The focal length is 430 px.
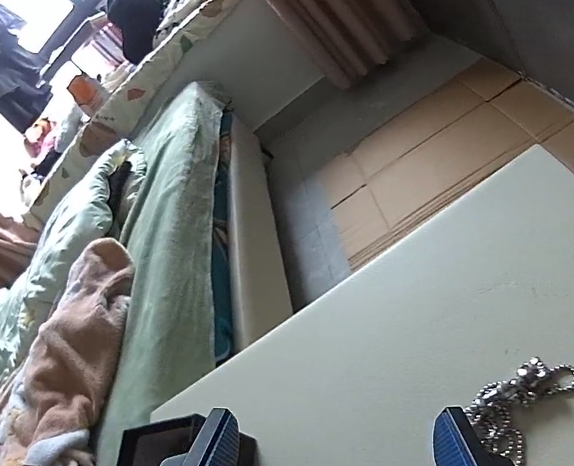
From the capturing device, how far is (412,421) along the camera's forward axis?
0.712 feet

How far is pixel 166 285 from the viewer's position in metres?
0.609

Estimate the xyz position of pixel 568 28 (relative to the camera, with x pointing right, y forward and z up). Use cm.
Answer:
(51.3, 62.0, 42.6)

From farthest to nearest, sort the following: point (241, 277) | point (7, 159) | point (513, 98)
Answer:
1. point (7, 159)
2. point (513, 98)
3. point (241, 277)

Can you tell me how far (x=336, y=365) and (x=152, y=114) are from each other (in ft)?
5.237

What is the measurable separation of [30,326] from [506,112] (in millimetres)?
1294

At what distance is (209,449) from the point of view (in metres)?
0.092

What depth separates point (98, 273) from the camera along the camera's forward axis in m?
0.681

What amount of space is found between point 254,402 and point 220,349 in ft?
1.052

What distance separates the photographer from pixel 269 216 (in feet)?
3.794

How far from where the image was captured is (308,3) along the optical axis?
1.342 meters

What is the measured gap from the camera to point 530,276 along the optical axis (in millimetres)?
217

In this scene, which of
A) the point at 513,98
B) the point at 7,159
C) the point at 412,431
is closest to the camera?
the point at 412,431

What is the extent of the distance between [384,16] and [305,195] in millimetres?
763

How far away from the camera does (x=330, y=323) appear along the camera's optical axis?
1.019ft

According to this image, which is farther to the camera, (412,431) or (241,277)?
(241,277)

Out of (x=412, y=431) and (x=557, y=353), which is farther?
(x=412, y=431)

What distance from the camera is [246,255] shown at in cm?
88.1

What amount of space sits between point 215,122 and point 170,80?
0.451m

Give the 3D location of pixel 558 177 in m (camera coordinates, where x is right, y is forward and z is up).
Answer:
(0.176, 0.240, 0.044)

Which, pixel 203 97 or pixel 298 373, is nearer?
pixel 298 373

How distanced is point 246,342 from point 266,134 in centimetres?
126.7

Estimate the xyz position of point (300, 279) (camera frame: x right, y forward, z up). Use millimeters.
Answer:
(35, 1124, -124)
